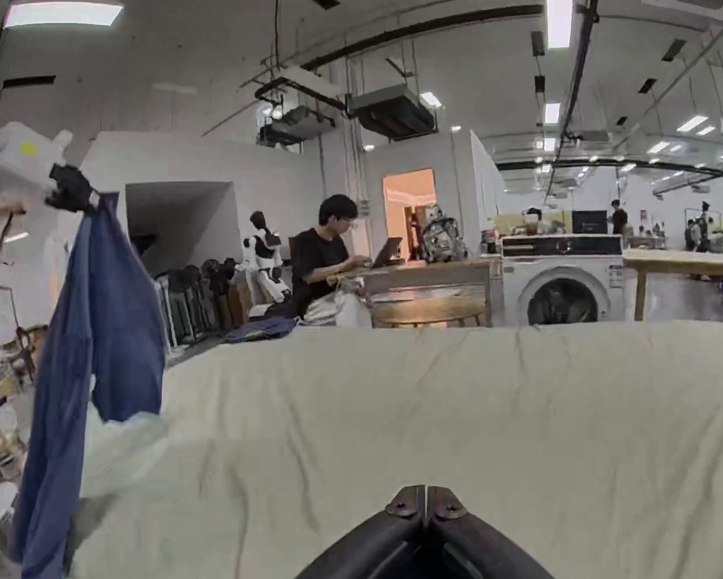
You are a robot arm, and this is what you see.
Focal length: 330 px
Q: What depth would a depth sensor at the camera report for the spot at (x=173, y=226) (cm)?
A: approx. 614 cm
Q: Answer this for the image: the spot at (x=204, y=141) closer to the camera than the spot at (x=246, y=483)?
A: no
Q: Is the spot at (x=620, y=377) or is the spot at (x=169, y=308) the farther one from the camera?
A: the spot at (x=169, y=308)
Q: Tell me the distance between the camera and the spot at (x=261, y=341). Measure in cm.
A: approx. 121 cm
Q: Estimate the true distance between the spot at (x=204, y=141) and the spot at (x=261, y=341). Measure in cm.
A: approx. 485 cm
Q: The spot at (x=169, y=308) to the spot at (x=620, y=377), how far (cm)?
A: approx. 489 cm
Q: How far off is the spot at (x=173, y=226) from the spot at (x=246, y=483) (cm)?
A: approx. 704 cm
